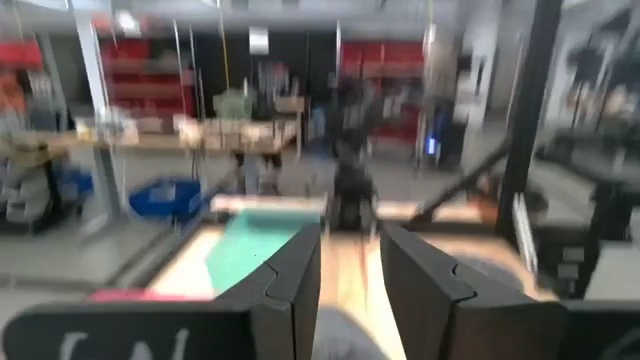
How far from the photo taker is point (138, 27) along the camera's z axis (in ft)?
13.62

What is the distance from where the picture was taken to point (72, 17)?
4055mm

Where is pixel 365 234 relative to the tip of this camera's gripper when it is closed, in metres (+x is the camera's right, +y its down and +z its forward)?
(0.091, 0.102, 0.658)

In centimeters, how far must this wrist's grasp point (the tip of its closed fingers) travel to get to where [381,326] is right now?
44.8

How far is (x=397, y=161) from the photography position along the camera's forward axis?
4.38 meters

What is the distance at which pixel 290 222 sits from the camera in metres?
0.79

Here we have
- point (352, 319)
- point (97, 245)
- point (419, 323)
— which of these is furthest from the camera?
point (97, 245)

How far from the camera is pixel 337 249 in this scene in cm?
71.7

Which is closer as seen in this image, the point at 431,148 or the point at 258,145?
the point at 258,145

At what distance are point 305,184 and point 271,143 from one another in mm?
1558

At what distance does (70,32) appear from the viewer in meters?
4.09

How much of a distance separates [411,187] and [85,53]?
4.48 meters

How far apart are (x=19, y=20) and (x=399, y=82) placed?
15.680 feet

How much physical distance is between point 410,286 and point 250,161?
2.55m

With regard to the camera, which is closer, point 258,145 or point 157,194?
point 258,145

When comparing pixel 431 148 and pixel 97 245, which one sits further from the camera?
pixel 431 148

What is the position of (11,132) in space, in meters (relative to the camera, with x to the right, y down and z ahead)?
(-2.131, -0.348, 2.195)

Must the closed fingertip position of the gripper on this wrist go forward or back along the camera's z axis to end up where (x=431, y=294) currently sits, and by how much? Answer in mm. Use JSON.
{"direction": "back", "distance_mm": 43}

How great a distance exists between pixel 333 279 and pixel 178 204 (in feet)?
8.04

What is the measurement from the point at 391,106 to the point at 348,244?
0.32m

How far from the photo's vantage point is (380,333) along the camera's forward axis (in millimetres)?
488

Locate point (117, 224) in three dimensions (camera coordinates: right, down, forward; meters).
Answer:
(-1.741, 0.349, 2.724)

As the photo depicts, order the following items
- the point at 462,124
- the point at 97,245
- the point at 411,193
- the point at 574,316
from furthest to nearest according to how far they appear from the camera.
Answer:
1. the point at 462,124
2. the point at 411,193
3. the point at 97,245
4. the point at 574,316

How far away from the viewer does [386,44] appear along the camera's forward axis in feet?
12.70

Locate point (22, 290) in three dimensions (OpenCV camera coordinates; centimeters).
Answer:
(-177.8, 63.5, 189.9)

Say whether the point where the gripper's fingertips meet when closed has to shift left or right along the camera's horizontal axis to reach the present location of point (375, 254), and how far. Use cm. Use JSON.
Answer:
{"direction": "right", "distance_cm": 10.3}

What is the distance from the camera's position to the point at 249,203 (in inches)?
36.84
